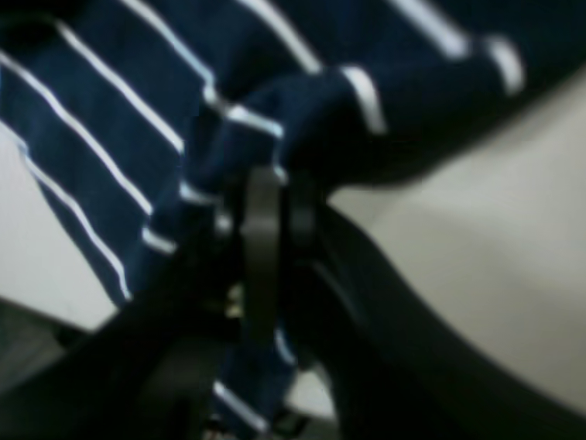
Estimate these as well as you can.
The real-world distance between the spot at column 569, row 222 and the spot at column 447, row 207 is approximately 1.0 inches.
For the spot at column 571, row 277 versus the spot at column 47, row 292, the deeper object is the spot at column 47, row 292.
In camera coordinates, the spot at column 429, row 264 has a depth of 4.4 inches.
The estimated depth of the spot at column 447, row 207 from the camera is 4.3 inches.
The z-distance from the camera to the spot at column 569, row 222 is 3.7 inches.
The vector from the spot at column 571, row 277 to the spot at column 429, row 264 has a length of 1.2 inches.
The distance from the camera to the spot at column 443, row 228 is 4.3 inches.
